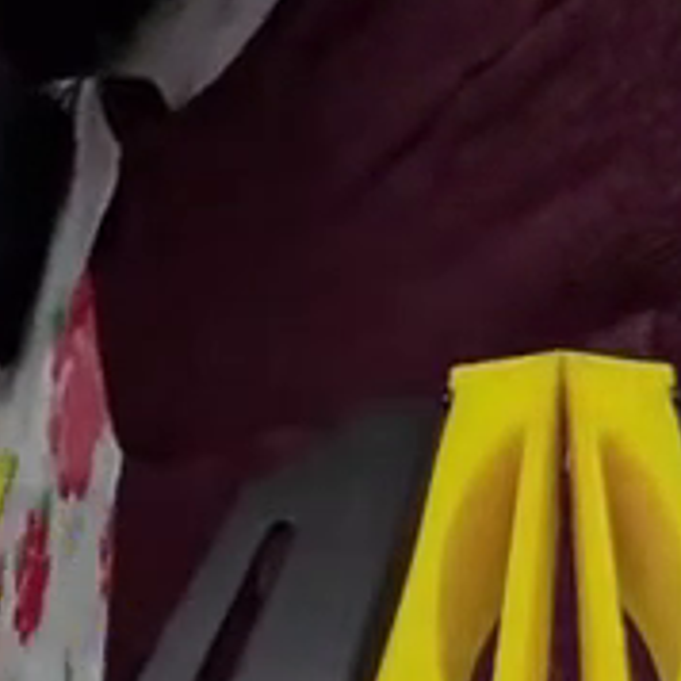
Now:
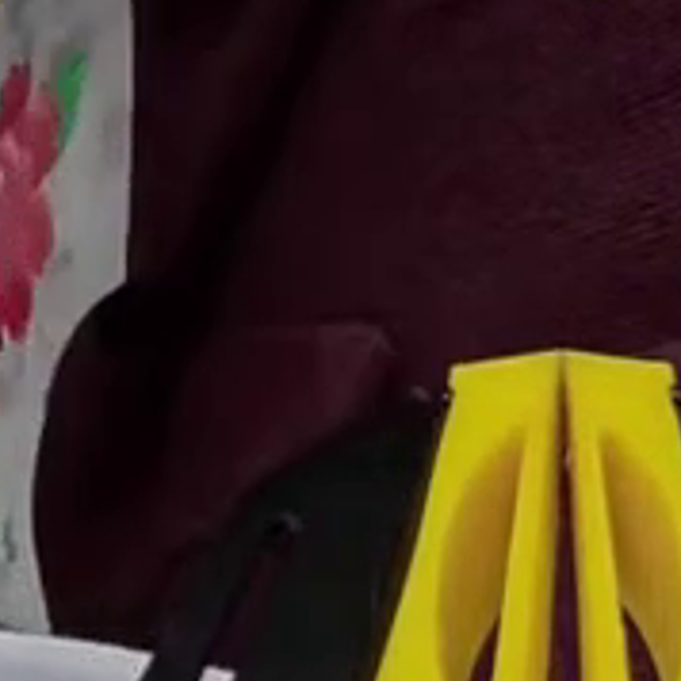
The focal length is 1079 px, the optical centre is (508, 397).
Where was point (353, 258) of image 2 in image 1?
[299, 381]
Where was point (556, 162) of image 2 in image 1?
[417, 286]
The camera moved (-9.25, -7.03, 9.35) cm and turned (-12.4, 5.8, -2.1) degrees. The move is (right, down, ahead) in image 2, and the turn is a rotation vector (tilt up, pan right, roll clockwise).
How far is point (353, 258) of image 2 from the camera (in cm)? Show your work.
In image 1: (299, 381)
Lens distortion: small
Without the rotation = (299, 381) rotated by (12.4, -5.8, 2.1) degrees = (180, 129)
Parallax in x = 180 − 353 = -173 px
Pixels from centre = 180 − 508 = -328 px
Depth = (focal length × move right − pixels from centre × move ahead) ÷ parallax = (1079 × (-9.25) − (-328) × 9.35) ÷ (-173) = (-9980.75 − (-3066.8)) ÷ (-173) = -6913.95 ÷ (-173) = 40.0 cm
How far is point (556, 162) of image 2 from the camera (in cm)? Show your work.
In image 1: (417, 286)
Lens distortion: small
Without the rotation = (417, 286) rotated by (12.4, -5.8, 2.1) degrees = (307, 32)
Parallax in x = 307 − 556 = -249 px
Pixels from centre = 307 − 508 = -201 px
Depth = (focal length × move right − pixels from centre × move ahead) ÷ parallax = (1079 × (-9.25) − (-201) × 9.35) ÷ (-249) = (-9980.75 − (-1879.35)) ÷ (-249) = -8101.4 ÷ (-249) = 32.5 cm
